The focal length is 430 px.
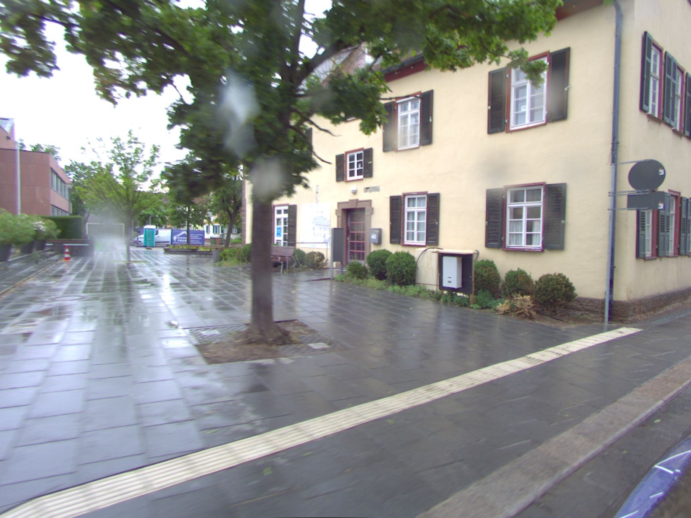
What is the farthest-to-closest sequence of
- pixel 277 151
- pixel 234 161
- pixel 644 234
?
pixel 644 234
pixel 234 161
pixel 277 151

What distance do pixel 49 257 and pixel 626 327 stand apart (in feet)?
74.5

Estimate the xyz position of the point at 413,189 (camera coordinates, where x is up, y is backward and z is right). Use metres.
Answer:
(2.10, -13.45, 2.10)

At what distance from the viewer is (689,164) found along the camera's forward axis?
1208 cm

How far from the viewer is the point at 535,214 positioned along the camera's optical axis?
13245mm

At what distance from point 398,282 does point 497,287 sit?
9.33 feet

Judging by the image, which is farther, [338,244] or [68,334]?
[338,244]

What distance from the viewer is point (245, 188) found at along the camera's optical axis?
71.8ft

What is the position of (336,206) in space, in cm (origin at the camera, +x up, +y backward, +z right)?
(191, -1633, -35)

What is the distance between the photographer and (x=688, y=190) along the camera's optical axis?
1200 centimetres

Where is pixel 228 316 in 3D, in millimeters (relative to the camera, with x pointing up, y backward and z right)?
(-990, -7617, -2108)

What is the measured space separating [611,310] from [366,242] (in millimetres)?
7780

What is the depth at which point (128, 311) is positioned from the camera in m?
7.73

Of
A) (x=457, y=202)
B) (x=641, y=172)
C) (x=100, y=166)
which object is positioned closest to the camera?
(x=641, y=172)

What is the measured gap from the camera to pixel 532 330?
8.18 m

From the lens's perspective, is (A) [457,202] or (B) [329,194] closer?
(A) [457,202]

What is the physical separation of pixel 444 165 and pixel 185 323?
8.67 meters

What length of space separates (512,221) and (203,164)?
8.74 metres

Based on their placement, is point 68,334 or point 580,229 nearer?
point 68,334

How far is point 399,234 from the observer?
13895 millimetres

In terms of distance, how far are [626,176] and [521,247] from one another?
8.54 feet

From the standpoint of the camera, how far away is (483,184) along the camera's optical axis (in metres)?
11.7

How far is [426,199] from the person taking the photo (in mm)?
13271
